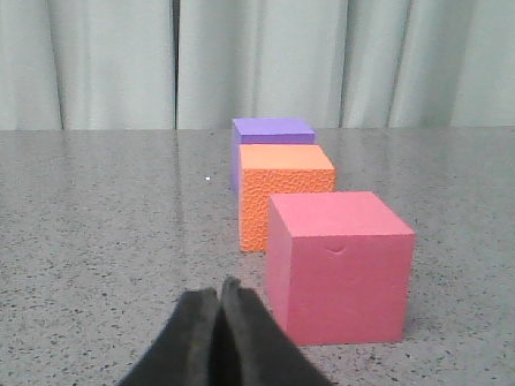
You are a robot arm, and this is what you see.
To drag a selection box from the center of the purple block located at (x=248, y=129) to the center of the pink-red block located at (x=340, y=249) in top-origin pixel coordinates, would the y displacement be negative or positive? Positive.
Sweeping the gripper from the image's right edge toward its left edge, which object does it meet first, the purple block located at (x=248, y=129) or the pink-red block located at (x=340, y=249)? The pink-red block.
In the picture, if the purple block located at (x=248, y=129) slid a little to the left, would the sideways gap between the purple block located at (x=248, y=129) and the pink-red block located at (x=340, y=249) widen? Yes.
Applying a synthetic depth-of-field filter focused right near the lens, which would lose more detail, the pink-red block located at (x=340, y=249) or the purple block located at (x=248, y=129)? The purple block.
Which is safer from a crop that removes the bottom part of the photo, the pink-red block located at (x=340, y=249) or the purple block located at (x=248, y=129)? The purple block.
